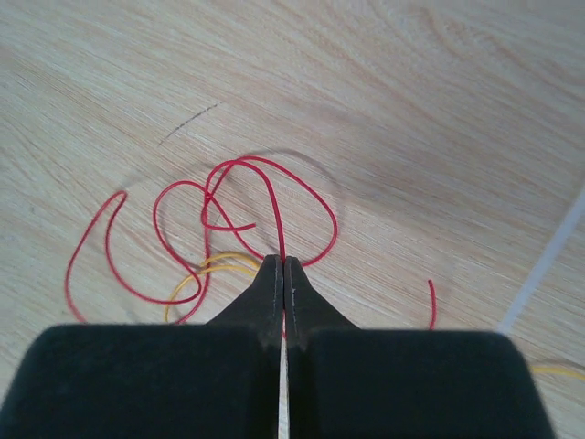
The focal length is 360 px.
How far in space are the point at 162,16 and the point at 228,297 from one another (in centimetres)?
16.6

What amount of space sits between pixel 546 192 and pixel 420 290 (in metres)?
0.08

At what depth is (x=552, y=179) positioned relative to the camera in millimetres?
171

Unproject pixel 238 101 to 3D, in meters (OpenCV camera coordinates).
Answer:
(-0.031, -0.066, 0.199)

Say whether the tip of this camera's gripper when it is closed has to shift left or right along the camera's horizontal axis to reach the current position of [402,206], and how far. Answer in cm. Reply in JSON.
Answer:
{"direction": "right", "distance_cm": 6.2}

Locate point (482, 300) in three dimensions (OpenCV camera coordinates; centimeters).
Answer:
(9.6, 4.0, 18.2)

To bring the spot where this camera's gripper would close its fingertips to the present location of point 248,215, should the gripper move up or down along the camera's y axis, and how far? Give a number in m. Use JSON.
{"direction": "up", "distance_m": 0.022}

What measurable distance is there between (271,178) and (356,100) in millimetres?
61

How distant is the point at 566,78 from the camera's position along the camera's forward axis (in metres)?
0.17

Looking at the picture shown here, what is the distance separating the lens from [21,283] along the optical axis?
9.32 inches

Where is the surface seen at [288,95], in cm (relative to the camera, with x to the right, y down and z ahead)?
(-0.3, -6.8, 19.3)

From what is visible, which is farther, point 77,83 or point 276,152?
point 77,83

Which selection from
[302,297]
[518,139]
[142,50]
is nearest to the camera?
[302,297]

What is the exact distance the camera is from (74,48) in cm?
21.6

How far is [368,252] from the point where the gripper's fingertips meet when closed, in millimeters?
62

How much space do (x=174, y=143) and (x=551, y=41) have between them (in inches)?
7.83

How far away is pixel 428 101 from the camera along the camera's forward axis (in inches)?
7.07

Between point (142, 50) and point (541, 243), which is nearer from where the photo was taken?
point (541, 243)

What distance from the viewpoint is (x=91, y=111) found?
0.22m

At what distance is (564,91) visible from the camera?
16.7cm

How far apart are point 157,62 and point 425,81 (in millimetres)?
149

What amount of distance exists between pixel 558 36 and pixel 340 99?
0.10 m

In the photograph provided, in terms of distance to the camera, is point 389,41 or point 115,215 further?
point 115,215

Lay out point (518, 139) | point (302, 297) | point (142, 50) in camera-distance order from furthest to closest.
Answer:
point (142, 50) → point (518, 139) → point (302, 297)

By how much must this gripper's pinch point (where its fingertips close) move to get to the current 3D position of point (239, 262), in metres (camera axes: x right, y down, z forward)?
(-0.026, 0.006, 0.057)

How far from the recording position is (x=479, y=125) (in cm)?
17.6

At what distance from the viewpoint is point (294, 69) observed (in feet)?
0.63
